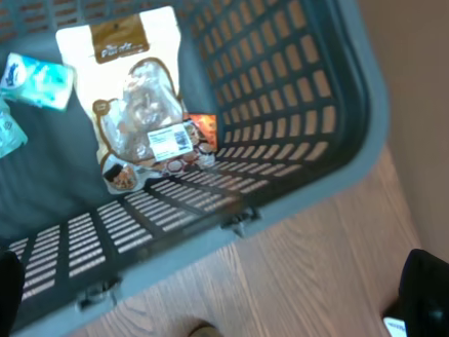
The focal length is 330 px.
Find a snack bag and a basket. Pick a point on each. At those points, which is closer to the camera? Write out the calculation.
Snack bag: pixel (120, 50), depth ~ 42.5 cm
Basket: pixel (279, 71), depth ~ 35.8 cm
Compare the depths: 35.8 < 42.5
Answer: basket
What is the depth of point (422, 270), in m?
0.083
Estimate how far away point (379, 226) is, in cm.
63.7
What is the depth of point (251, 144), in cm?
41.7
